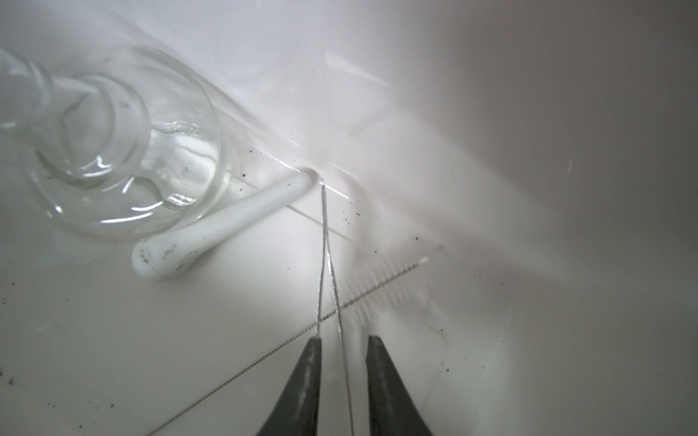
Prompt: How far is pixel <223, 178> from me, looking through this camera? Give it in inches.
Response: 5.3

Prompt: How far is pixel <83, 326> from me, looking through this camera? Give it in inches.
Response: 5.4

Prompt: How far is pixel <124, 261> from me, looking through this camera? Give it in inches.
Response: 5.5

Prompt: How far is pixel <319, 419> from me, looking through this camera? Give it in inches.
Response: 5.2

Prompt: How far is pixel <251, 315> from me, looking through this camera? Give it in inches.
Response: 5.4

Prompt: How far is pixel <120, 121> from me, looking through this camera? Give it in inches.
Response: 3.4

